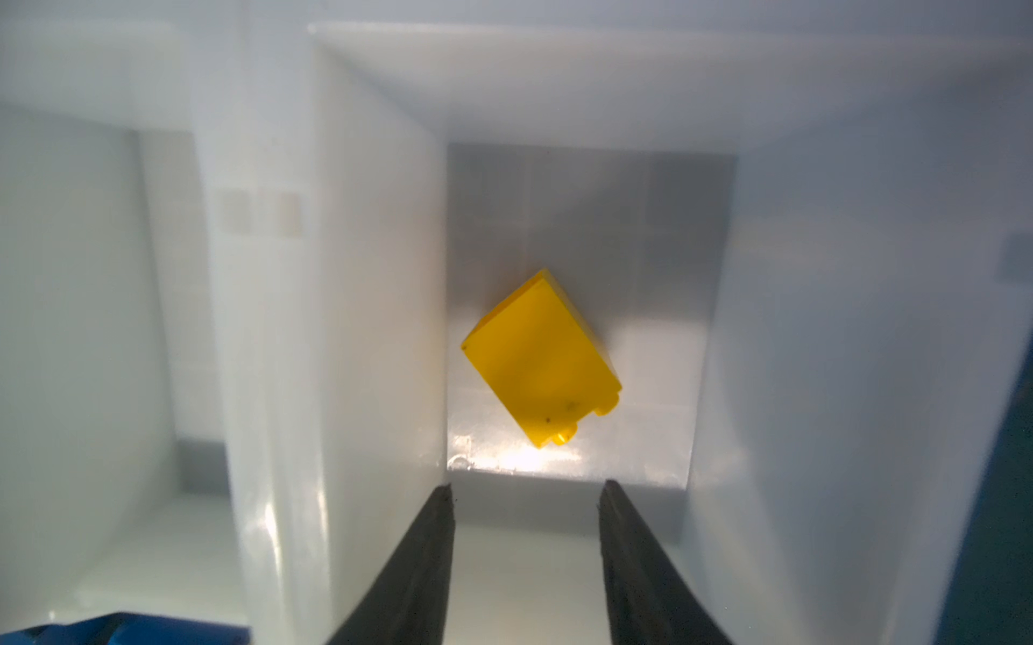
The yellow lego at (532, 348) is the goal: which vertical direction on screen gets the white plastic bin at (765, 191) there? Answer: down
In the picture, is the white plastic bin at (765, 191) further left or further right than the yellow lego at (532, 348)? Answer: right
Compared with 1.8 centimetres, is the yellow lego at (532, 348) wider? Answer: yes
